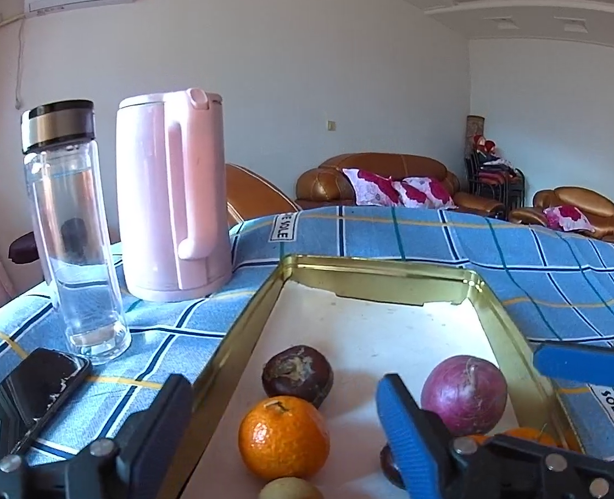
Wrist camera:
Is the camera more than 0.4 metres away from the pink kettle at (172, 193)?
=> no
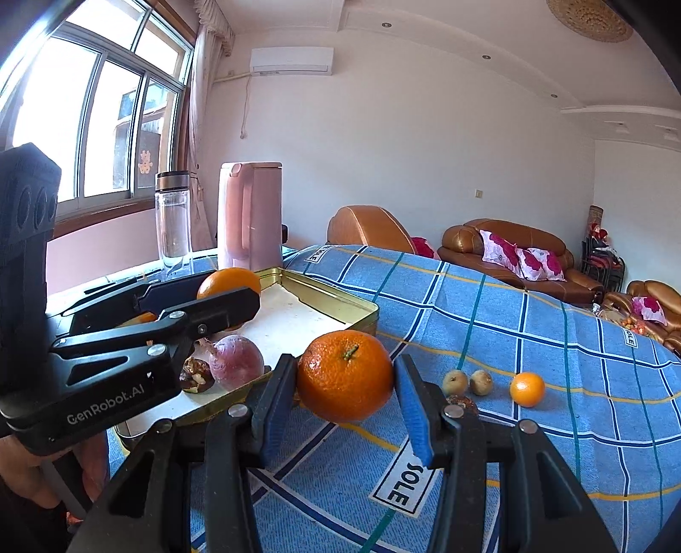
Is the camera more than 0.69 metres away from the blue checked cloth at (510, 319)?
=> no
